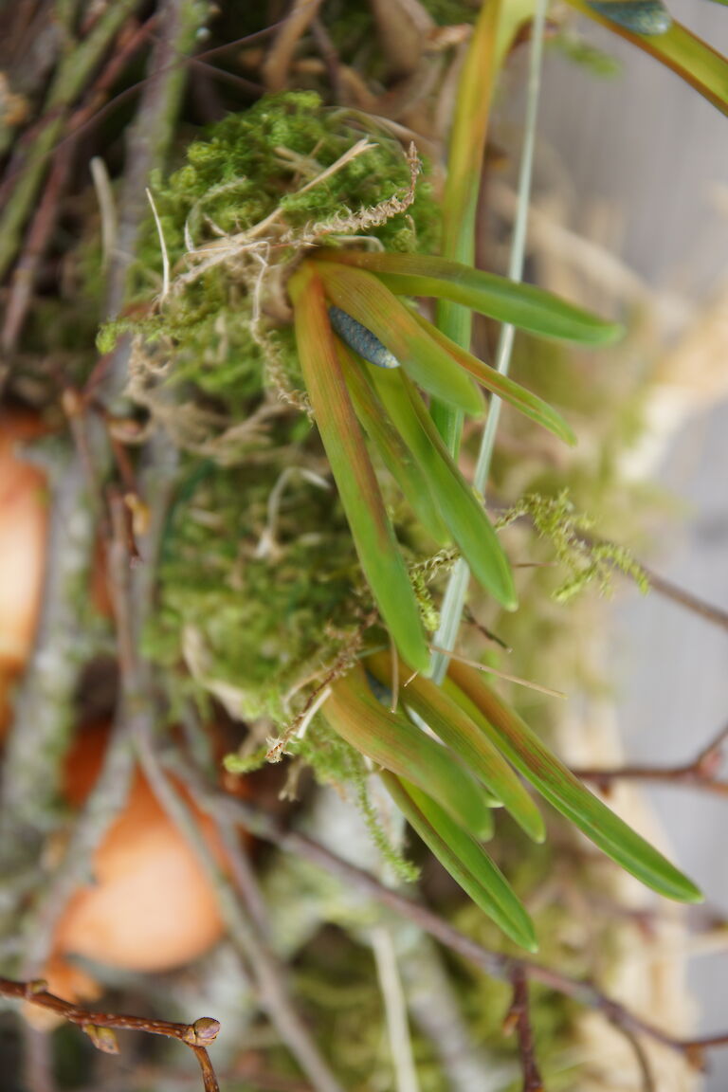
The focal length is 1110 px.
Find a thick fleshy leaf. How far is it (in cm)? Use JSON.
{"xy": [354, 466], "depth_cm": 13.1}
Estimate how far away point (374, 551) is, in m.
0.127
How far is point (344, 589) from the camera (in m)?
0.169
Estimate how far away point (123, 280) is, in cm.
17.0
